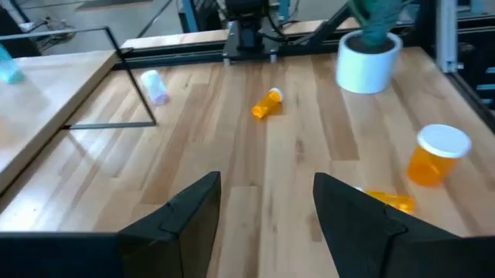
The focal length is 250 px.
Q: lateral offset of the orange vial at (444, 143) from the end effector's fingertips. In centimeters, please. 20 cm right or so.
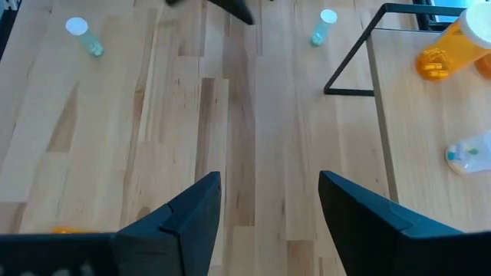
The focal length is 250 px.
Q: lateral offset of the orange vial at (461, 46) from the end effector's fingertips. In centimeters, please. 18 cm right or so.
